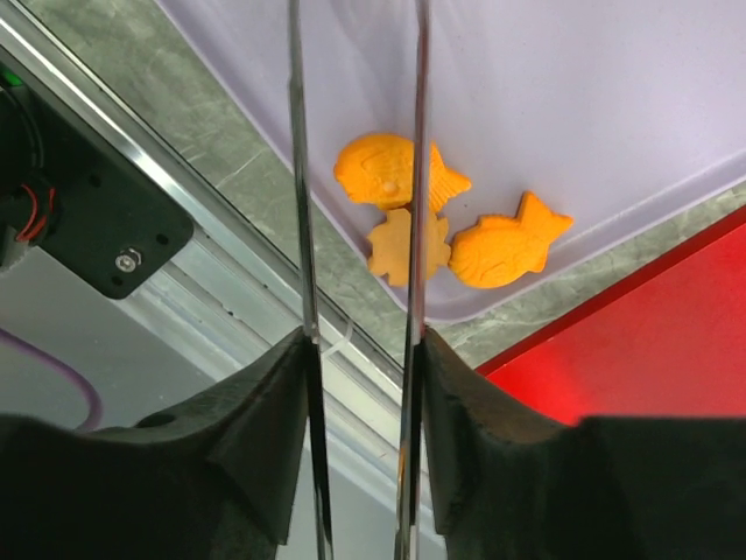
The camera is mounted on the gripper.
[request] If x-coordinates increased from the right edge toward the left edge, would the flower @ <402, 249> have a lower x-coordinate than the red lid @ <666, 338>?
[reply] No
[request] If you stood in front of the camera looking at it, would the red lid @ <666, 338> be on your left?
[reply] Yes
